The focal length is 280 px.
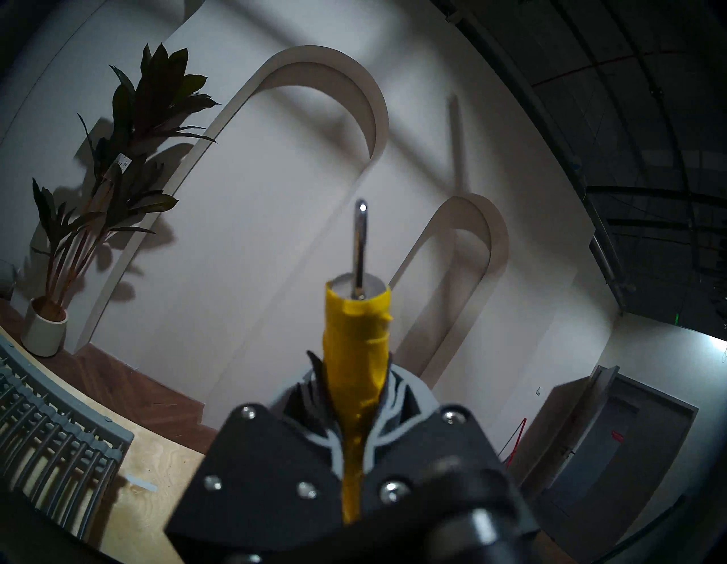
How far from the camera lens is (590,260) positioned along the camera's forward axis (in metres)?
2.81

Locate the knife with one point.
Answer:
[355,343]

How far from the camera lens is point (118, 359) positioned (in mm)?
1410

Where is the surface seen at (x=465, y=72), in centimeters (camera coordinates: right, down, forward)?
(73.1, -140.1, 166.9)

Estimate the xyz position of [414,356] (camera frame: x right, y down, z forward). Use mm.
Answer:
(445, 595, 2114)

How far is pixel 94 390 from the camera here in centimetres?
110.8

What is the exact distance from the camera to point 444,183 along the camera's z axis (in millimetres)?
1742

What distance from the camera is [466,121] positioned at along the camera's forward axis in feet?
5.67

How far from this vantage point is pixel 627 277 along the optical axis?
289.0 cm

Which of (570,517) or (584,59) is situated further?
(570,517)

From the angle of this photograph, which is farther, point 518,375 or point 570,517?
point 570,517

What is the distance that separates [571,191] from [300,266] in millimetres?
2449

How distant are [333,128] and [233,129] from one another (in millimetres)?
582

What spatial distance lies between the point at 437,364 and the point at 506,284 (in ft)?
2.69

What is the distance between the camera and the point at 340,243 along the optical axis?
157.7cm

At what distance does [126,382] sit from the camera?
132.3 centimetres

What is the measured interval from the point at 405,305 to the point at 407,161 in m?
0.98

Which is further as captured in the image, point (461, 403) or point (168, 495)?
point (461, 403)
